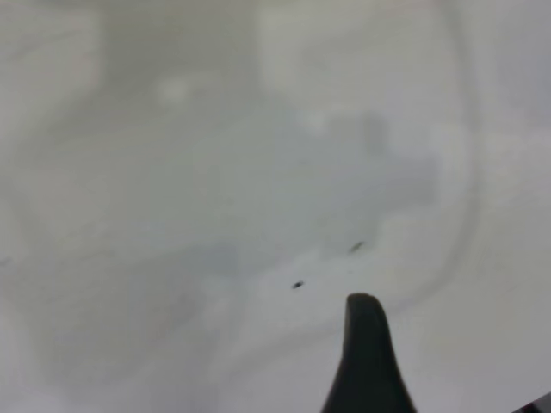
[request] Is it the point at (x=347, y=186) or the point at (x=164, y=68) that's farther from the camera?
[reply] It's the point at (x=347, y=186).
[request] What depth does the camera see the point at (x=349, y=325) at?
[reply] Around 0.109 m.
[request] distance camera the point at (x=410, y=247)
[reply] It's 0.220 m away.
[request] Could you estimate how far the point at (x=462, y=95) is from the camera?
[reply] It's roughly 0.200 m from the lens.
[request] how far away is the point at (x=347, y=186) from the point at (x=480, y=339)
[reply] roughly 0.110 m
[request] How far off is the point at (x=480, y=339) from whoever took this picture?
[reply] About 0.251 m.
